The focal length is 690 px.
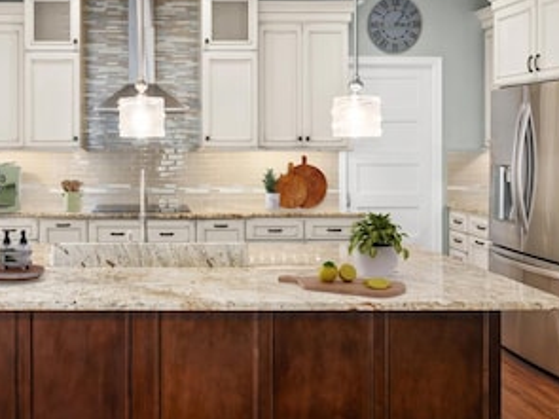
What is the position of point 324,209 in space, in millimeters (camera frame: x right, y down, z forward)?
(351, -8, 5837)

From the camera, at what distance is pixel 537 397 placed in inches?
171

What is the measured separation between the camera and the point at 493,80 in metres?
5.30

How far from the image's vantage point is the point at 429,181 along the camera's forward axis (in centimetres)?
606

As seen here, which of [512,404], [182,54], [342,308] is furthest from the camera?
[182,54]

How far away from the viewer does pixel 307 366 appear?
287cm

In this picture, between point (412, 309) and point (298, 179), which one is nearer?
point (412, 309)

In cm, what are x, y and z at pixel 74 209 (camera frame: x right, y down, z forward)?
(-165, 0, 538)

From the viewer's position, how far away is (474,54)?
19.7 feet

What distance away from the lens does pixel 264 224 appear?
209 inches

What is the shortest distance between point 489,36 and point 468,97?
510mm

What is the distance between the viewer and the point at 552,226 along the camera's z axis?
448 centimetres

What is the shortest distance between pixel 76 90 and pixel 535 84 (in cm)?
318

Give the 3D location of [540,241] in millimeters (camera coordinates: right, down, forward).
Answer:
(1560, 182, 4574)

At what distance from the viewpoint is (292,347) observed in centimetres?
285

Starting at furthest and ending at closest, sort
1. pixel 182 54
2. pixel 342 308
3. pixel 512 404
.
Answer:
pixel 182 54, pixel 512 404, pixel 342 308

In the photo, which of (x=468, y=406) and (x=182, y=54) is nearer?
(x=468, y=406)

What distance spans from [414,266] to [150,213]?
2.48 m

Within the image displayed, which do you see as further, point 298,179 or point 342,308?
point 298,179

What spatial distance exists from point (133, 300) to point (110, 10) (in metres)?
3.43

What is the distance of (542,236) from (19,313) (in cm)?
323

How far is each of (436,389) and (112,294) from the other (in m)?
1.35

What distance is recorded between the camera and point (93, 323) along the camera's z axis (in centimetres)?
271
